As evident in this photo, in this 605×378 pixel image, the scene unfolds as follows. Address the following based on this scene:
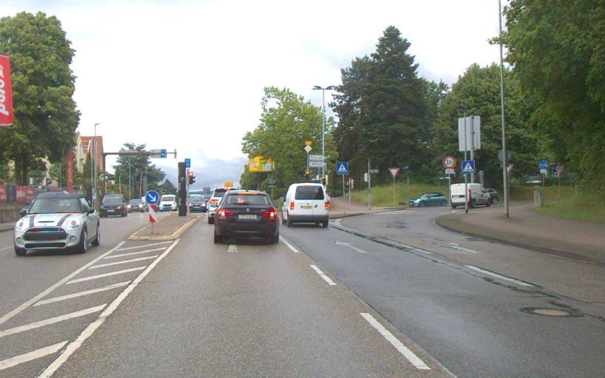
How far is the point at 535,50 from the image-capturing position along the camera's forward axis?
35.7 m

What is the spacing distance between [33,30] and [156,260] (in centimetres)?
5836

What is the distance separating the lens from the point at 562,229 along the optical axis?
25.4 m

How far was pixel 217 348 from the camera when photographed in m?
7.34

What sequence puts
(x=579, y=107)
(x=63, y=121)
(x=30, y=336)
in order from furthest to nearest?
(x=63, y=121)
(x=579, y=107)
(x=30, y=336)

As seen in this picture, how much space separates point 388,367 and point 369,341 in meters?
1.09

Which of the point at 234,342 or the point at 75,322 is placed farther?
the point at 75,322

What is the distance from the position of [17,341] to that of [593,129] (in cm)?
3829

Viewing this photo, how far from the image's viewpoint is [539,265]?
618 inches

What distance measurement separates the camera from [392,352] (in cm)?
720

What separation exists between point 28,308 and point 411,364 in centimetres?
539

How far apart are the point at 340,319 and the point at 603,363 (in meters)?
3.09

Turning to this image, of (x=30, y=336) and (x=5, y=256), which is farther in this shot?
(x=5, y=256)

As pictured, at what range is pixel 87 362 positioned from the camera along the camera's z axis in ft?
21.5

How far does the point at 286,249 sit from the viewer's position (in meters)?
19.2

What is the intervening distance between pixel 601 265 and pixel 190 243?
10.8 metres

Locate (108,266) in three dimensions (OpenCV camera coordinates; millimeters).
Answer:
(-3927, 1494, 15097)

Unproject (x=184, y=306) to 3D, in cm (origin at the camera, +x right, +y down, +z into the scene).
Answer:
(-155, 147, 984)

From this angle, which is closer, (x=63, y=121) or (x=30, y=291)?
(x=30, y=291)

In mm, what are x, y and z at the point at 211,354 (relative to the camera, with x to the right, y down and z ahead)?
(-852, 1466, 6992)

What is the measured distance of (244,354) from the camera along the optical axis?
7.13 metres

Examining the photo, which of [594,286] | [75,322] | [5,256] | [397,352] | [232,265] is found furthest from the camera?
[5,256]

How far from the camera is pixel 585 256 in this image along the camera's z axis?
1737 cm
